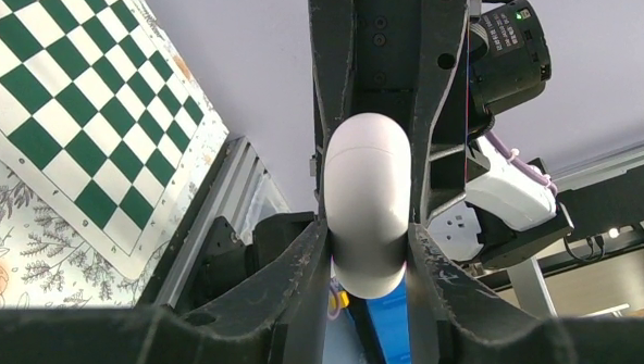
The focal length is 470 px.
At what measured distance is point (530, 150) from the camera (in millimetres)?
802

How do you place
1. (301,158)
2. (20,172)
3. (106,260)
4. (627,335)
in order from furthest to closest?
(301,158) → (106,260) → (20,172) → (627,335)

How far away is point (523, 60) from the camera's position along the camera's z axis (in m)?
0.277

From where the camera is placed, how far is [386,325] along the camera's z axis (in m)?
0.944

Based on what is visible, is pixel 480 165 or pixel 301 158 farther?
pixel 301 158

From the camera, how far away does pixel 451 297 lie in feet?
0.274

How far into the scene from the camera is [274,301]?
0.085m

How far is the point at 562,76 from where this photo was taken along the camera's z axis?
72.0cm

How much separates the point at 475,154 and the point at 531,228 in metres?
0.202

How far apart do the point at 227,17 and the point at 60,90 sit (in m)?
0.309

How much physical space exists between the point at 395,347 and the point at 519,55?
79.5 centimetres

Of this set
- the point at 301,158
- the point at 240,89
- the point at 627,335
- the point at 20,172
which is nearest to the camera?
the point at 627,335

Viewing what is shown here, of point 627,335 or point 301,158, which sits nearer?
point 627,335

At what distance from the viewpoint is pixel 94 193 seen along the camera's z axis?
1.531 ft

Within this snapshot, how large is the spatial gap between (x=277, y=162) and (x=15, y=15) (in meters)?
0.461

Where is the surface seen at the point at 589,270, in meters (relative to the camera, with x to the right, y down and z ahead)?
(2.726, 0.903, 4.499)

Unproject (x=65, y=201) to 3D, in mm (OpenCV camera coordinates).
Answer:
(-222, 17, 434)

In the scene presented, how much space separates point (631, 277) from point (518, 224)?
4.790 m

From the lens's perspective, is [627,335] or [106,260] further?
[106,260]

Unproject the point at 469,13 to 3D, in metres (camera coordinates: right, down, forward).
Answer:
(0.069, -0.079, 0.212)

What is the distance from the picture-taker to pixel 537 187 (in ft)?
1.517

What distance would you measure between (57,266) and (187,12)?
17.66 inches

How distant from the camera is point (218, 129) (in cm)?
74.8
